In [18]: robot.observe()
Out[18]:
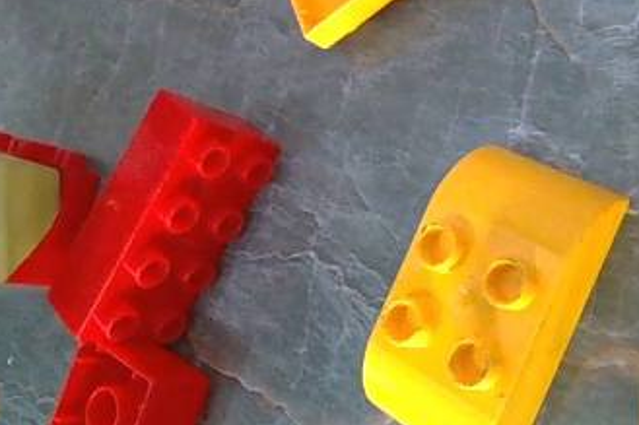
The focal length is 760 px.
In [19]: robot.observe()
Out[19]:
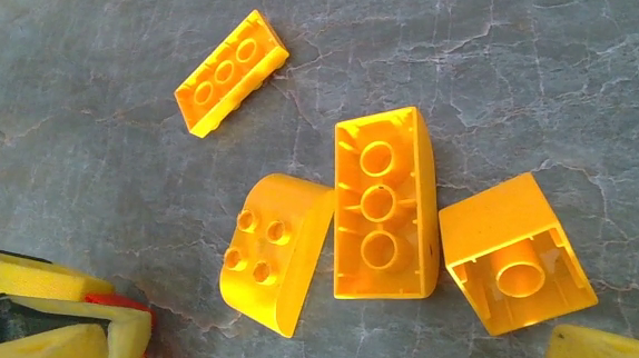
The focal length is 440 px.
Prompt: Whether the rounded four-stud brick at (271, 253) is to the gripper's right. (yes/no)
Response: No

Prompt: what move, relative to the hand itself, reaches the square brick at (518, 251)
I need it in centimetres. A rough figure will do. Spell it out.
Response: Five centimetres right / zero centimetres up / three centimetres forward

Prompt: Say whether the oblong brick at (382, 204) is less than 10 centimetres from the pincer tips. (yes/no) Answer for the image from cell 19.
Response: Yes

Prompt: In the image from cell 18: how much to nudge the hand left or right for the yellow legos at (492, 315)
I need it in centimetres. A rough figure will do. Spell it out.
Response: Two centimetres right

